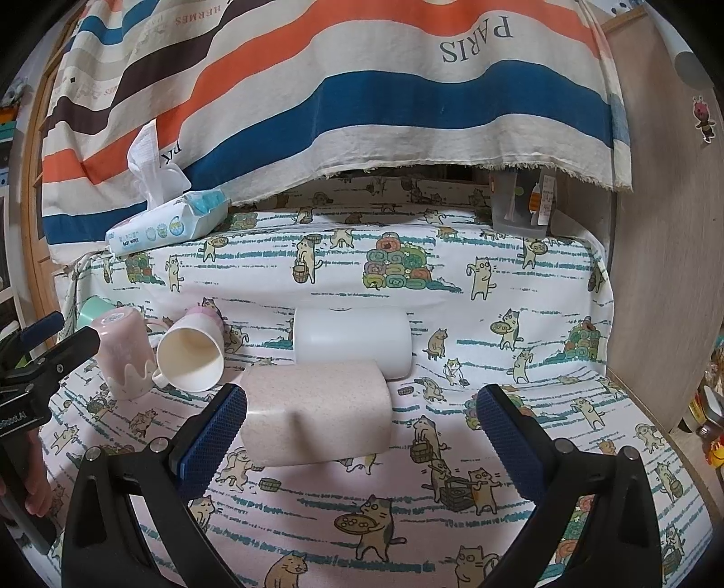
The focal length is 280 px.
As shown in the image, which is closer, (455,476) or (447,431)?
(455,476)

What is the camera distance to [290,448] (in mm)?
170

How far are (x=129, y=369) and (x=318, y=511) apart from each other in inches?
10.05

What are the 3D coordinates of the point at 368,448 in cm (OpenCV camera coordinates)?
(0.5, 10.6, 18.7)

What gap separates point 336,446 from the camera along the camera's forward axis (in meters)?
0.177

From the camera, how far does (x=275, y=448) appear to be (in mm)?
169

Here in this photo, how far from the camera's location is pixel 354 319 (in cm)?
26.3

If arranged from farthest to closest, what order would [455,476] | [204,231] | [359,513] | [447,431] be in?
[204,231] > [447,431] > [455,476] > [359,513]

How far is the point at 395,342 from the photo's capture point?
258 millimetres

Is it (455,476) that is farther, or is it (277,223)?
(277,223)

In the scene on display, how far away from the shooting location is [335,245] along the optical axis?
0.300 m

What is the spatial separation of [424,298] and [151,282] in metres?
0.392

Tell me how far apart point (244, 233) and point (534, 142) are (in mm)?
346

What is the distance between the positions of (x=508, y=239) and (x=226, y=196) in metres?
0.414

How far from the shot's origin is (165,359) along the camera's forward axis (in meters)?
0.246

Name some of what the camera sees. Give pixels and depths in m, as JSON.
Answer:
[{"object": "speckled cup", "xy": [316, 414], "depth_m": 0.164}, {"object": "white cup", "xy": [352, 342], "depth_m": 0.252}, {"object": "cat-print cloth", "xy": [520, 317], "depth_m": 0.308}]

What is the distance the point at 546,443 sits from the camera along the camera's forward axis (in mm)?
61

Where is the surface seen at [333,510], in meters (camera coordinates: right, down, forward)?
(-0.019, 0.137, 0.147)
